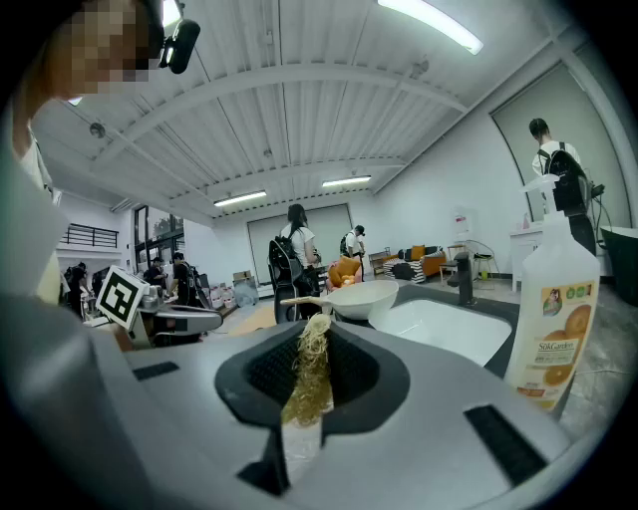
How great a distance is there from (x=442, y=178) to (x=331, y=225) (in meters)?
3.426

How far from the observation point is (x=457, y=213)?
2118mm

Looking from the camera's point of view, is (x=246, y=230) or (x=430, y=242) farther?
(x=246, y=230)

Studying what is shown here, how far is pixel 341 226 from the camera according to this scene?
5.079 meters

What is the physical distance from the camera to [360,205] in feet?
16.671

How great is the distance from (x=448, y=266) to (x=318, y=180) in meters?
3.503

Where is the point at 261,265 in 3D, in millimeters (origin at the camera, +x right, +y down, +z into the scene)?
(-1861, 534, 4778)

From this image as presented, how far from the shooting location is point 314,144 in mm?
2332

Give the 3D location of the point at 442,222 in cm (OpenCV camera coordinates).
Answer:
(267.2, -57.6, 268.0)

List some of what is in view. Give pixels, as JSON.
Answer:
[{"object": "pan", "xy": [364, 299]}, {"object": "scrubber", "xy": [309, 383]}]

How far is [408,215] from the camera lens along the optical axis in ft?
12.152

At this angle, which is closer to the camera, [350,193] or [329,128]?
[329,128]

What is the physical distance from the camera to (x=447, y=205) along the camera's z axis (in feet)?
8.086

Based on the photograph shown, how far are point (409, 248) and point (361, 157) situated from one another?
2758mm

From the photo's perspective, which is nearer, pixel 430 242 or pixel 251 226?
pixel 430 242

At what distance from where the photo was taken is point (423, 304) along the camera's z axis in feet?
1.739

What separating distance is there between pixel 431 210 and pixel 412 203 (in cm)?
64.2

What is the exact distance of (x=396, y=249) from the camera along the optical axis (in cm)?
453.8
